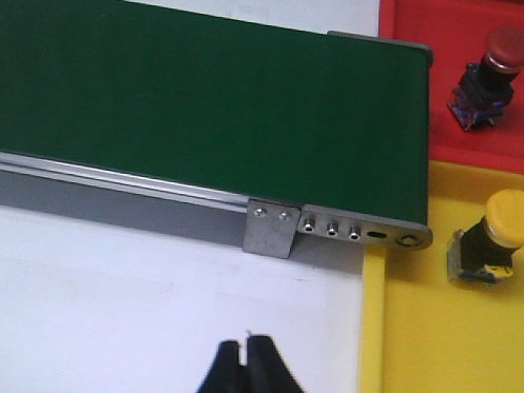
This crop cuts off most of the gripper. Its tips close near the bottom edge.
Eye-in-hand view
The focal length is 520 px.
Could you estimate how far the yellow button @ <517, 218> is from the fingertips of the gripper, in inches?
10.2 in
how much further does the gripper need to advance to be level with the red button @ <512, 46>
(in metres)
0.305 m
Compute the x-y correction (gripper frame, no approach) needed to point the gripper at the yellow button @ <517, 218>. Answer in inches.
6.3 in right, 1.1 in down
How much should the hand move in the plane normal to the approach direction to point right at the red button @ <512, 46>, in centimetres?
19.0 cm right, 6.7 cm up
